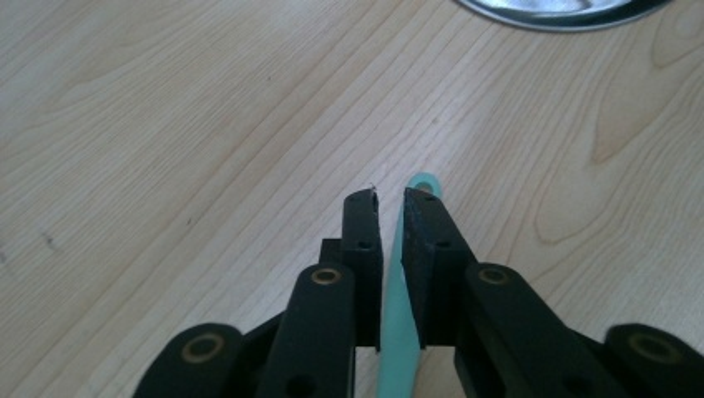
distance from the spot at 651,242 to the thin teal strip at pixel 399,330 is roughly 10 centimetres
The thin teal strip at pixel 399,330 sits 13 centimetres from the camera.
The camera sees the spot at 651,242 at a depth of 14 centimetres.
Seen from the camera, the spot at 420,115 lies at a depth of 17 centimetres.
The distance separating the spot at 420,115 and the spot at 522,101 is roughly 5 centimetres.
